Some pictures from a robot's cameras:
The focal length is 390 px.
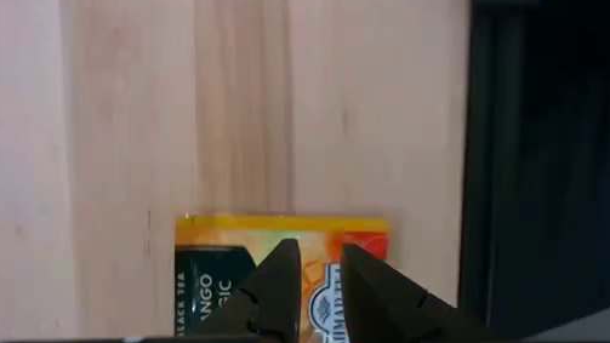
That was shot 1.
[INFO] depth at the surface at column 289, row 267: 8.6 cm
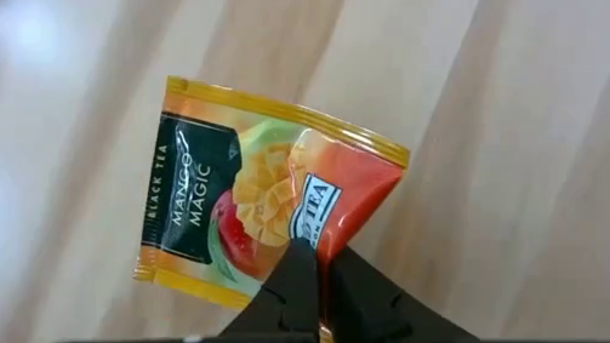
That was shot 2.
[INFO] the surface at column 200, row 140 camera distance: 11.8 cm
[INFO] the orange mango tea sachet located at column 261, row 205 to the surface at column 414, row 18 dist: 9.1 cm
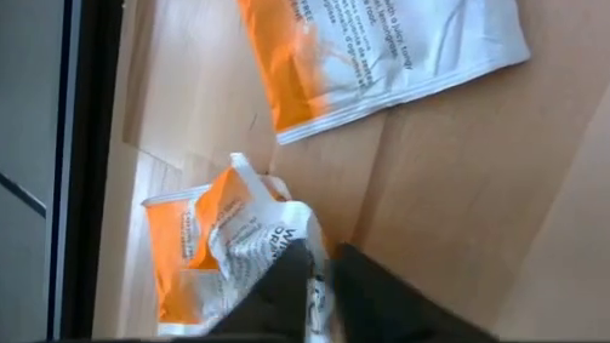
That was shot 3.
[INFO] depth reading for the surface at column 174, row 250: 15.8 cm
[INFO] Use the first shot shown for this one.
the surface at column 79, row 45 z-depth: 13.7 cm
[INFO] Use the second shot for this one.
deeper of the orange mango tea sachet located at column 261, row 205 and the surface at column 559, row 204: the surface at column 559, row 204
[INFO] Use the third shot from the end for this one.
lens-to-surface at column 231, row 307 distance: 6.7 cm
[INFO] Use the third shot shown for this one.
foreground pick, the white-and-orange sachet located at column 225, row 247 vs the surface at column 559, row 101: the surface at column 559, row 101
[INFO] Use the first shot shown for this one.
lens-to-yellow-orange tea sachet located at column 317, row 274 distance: 15.3 cm
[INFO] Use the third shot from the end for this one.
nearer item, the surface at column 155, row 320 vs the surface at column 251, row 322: the surface at column 251, row 322
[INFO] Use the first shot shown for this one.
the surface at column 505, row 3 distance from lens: 15.3 cm
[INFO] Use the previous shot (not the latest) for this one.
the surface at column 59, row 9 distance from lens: 16.9 cm
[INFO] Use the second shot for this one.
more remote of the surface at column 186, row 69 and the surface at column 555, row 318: the surface at column 186, row 69
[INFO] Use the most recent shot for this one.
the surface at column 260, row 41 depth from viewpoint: 13.2 cm
